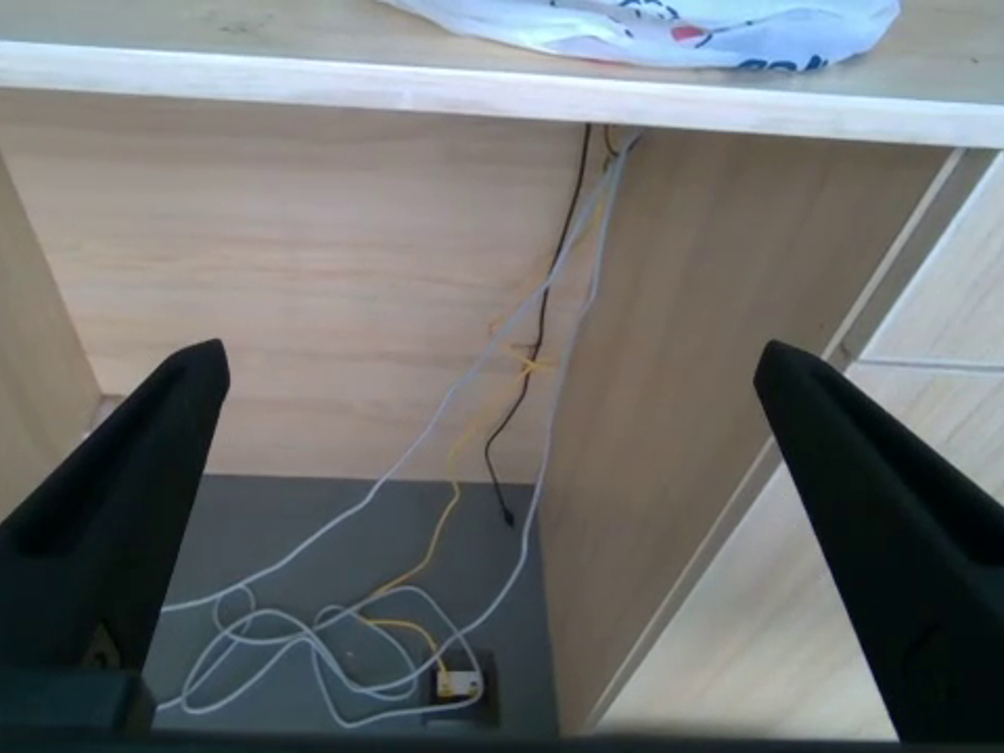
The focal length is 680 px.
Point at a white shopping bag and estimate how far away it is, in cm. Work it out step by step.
Position in the image: (779, 34)
Edges: (465, 35), (881, 35)
Size in pixels = 881 - 465 = 416 px
Actual size ~ 17.1 cm
Depth = focal length * actual size / size in pixels = 680 * 17.1 / 416 = 28.0 cm
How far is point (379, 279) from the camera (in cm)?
84.0
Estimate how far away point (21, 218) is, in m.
0.73
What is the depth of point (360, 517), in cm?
110.7
